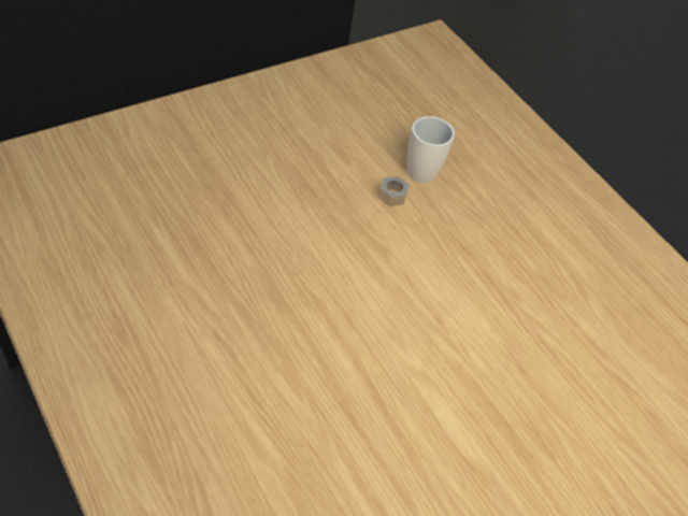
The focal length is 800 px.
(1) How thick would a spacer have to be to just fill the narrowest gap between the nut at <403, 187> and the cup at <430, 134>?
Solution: approx. 2.0 centimetres
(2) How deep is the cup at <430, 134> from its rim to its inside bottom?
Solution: approx. 6.9 centimetres
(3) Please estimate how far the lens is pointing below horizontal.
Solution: approx. 51 deg
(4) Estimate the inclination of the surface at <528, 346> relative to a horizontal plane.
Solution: approx. 0 deg
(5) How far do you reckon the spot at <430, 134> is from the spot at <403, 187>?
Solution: approx. 7.8 centimetres
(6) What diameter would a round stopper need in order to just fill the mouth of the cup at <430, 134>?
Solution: approx. 4.6 centimetres
